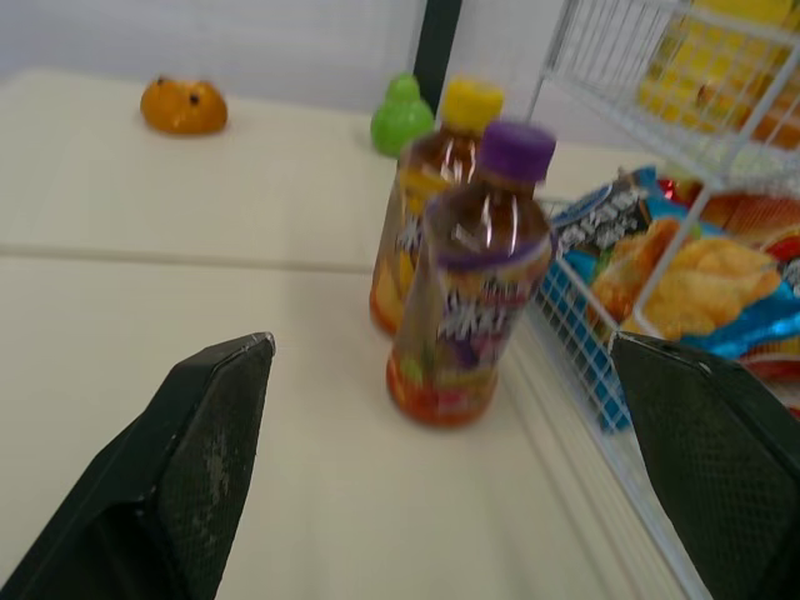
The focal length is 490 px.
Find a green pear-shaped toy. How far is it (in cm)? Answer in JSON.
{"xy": [404, 118], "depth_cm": 54.7}
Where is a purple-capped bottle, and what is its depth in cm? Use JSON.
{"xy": [488, 250], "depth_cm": 20.1}
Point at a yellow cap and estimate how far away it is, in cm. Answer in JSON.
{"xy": [473, 103], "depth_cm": 24.1}
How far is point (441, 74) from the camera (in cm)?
78.9
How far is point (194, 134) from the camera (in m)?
0.510
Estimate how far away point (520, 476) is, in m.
0.256
